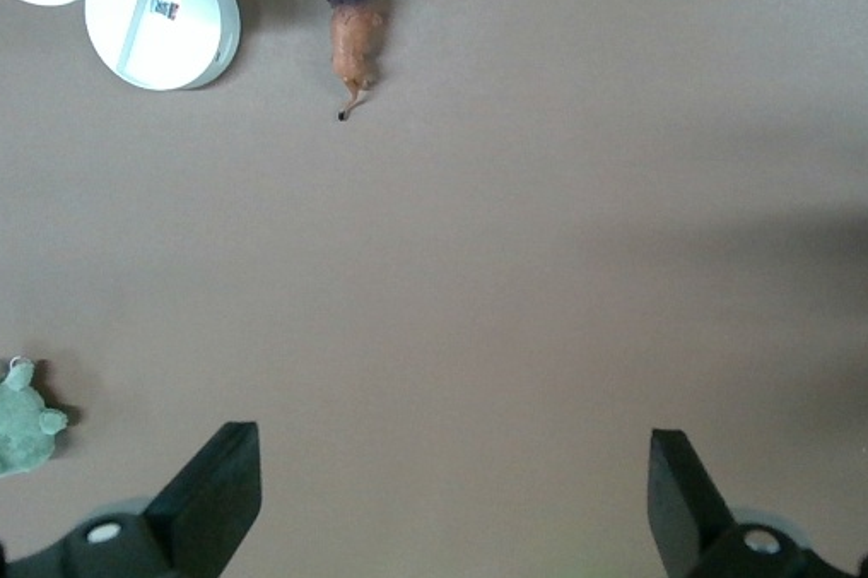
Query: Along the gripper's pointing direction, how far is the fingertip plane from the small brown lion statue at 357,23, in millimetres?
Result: 373mm.
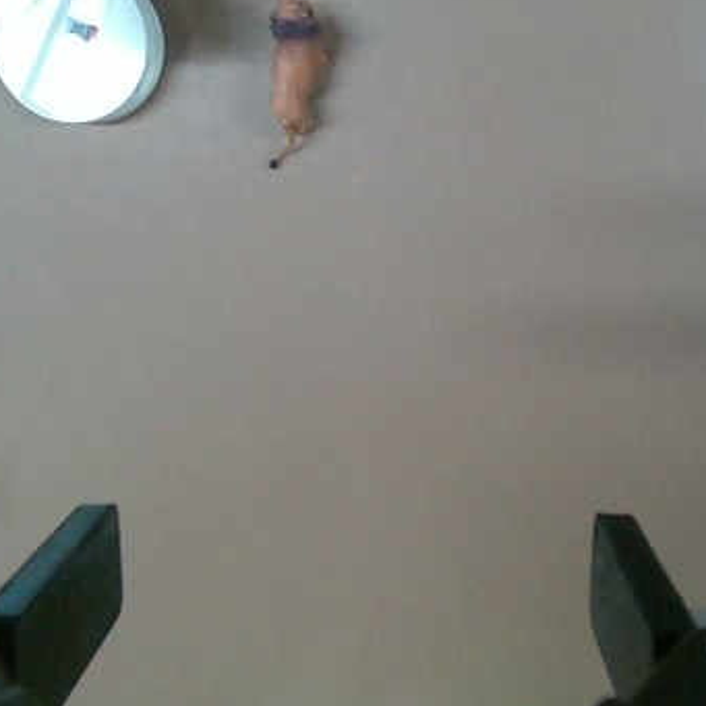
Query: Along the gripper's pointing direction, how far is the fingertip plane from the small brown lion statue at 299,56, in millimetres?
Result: 402mm.
